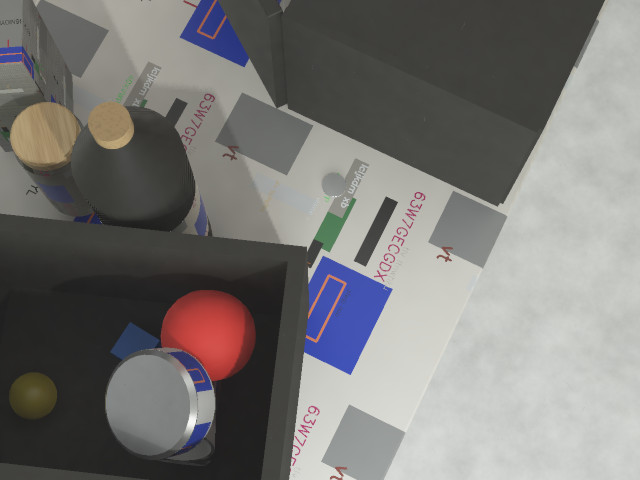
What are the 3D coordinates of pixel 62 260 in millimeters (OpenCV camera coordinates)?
(-217, 17, 930)

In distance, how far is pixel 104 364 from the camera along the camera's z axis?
3.423ft

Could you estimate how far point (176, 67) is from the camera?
1127 millimetres

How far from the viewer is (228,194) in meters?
1.091

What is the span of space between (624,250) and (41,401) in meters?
1.021

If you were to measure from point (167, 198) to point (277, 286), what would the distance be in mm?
137

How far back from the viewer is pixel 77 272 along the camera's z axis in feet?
3.181

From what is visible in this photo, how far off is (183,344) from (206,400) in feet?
0.176

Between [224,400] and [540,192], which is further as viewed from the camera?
[540,192]

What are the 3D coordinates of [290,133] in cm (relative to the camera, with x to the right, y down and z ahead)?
(-3.0, -10.7, 110.8)

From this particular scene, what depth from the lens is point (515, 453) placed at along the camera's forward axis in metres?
1.626

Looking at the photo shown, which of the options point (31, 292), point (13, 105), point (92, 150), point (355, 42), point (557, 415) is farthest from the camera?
point (557, 415)

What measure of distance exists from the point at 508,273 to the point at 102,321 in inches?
32.03

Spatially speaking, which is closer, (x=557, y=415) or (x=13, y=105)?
(x=13, y=105)

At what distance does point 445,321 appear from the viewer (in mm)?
1058

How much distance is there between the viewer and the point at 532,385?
1.653 m

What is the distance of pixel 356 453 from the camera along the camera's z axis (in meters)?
1.025
